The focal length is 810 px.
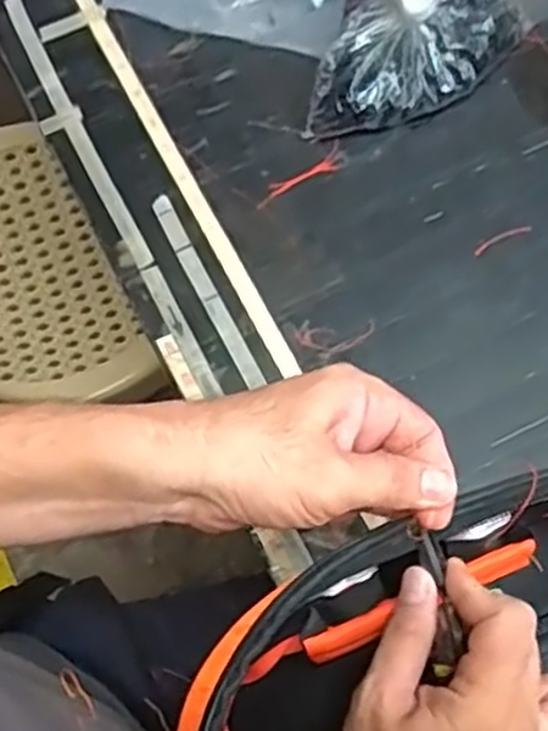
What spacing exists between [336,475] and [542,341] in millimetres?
271

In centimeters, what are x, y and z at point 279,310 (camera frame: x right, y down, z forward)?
(0.5, -3.4, 56.1)

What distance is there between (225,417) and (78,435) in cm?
6.1

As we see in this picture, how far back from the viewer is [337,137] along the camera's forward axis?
0.61 m

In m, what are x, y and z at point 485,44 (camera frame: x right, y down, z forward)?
(0.148, -0.217, 0.603)

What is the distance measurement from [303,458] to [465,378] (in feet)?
0.79

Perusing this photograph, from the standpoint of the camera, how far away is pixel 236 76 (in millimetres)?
650

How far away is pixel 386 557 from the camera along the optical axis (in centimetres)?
38.1

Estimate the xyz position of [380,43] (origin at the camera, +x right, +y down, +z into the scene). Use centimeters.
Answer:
(7.5, -21.4, 59.7)

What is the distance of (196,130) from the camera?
2.057 feet

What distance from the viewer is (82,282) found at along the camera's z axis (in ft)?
3.28

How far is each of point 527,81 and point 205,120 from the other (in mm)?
238

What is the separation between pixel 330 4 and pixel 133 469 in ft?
1.51

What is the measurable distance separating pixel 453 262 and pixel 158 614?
32.0 cm

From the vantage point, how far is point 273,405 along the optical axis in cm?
34.0

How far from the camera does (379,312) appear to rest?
21.79 inches

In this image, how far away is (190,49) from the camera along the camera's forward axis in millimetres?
658

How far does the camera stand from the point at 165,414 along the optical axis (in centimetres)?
34.2

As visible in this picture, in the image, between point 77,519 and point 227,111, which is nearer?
point 77,519
